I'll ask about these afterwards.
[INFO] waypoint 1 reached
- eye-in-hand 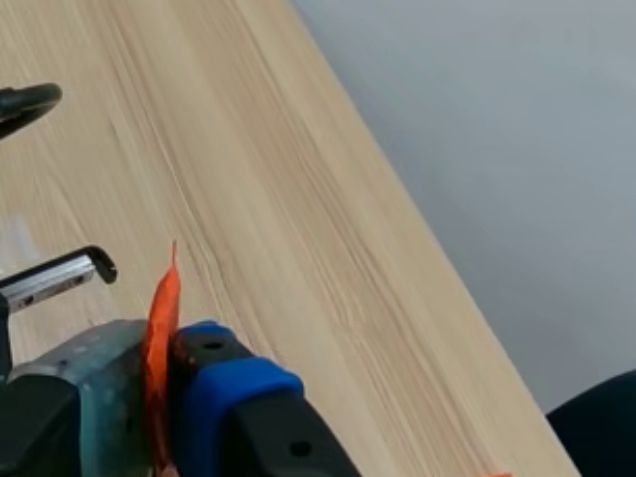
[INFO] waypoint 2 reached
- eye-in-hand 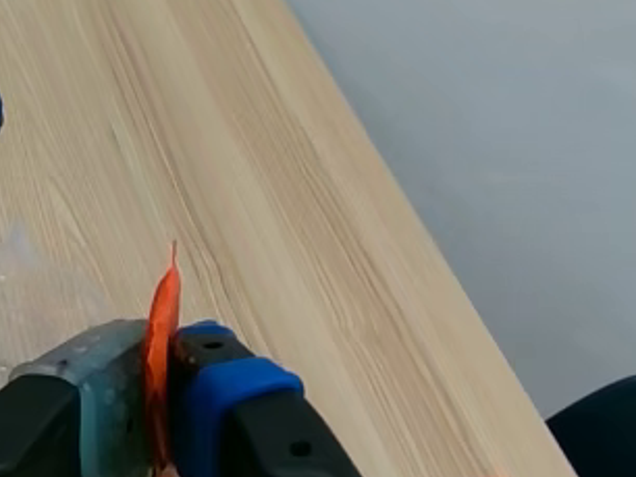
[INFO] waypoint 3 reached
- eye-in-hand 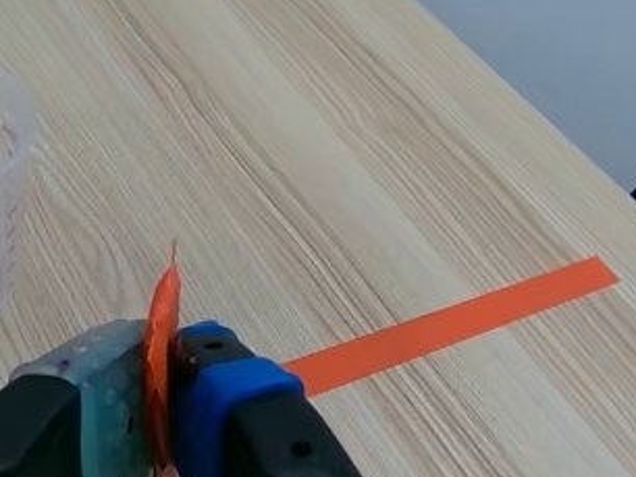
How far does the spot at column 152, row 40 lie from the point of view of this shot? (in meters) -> about 0.507 metres
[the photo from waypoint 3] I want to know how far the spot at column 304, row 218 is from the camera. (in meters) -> about 0.427 metres
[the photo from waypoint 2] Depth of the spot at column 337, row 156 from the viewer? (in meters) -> about 0.738 metres
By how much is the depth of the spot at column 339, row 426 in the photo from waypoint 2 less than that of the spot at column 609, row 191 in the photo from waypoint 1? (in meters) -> 0.498 metres
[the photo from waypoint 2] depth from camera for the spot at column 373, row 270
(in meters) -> about 0.655 metres
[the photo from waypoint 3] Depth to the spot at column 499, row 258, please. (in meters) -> about 0.443 metres
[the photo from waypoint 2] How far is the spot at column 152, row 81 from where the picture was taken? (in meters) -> about 0.701 metres
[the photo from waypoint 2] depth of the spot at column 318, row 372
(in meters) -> about 0.558 metres
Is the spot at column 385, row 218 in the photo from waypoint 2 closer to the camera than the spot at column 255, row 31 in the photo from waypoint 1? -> yes
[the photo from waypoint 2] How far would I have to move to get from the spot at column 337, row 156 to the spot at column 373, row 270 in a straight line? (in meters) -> about 0.131 metres
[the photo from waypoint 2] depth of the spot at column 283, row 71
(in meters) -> about 0.795 metres
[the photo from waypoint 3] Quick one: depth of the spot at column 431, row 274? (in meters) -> about 0.420 metres
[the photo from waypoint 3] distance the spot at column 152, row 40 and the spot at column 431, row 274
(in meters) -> about 0.228 metres
